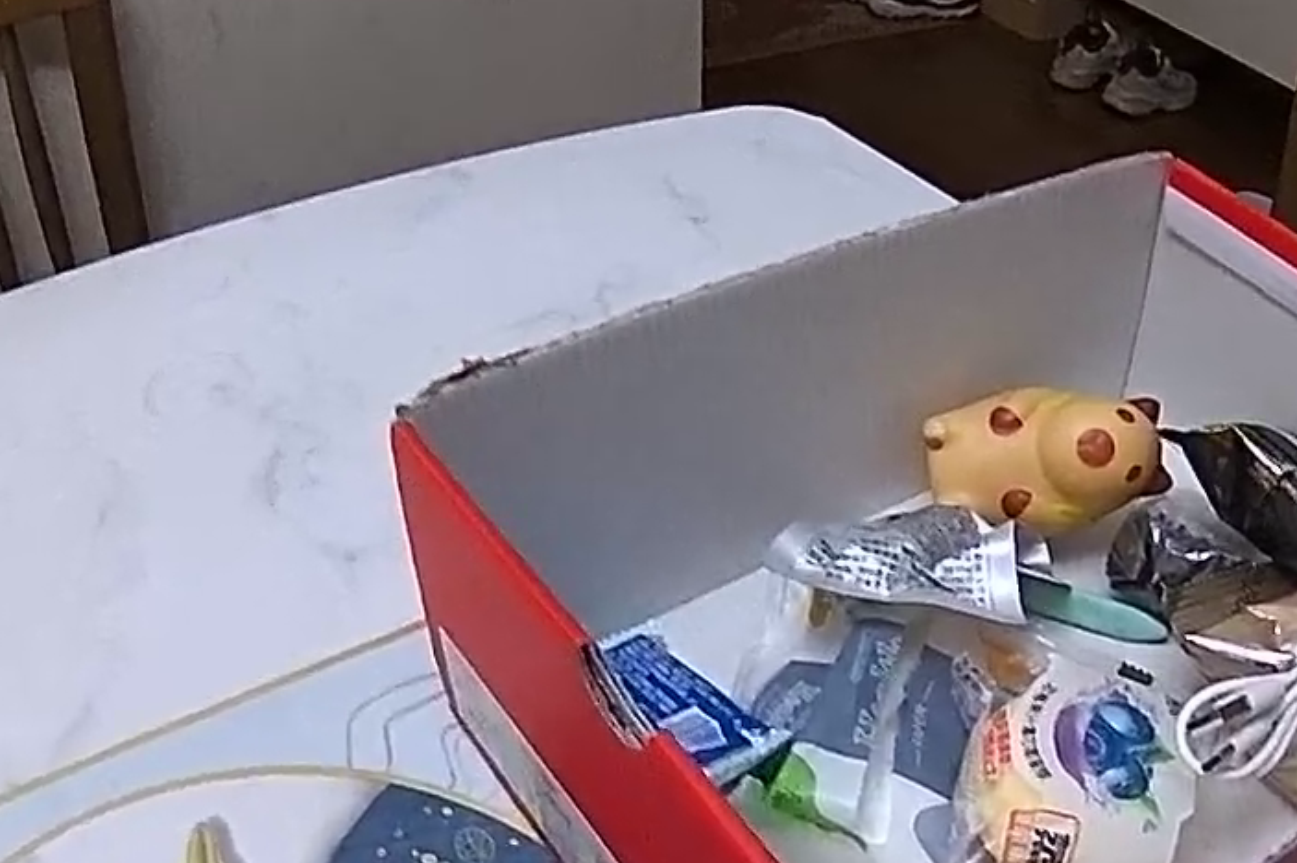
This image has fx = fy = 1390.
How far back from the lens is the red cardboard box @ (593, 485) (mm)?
375 millimeters
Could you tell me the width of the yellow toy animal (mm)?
46 millimeters
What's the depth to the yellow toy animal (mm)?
415 millimeters
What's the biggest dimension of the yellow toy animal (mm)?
73 millimeters
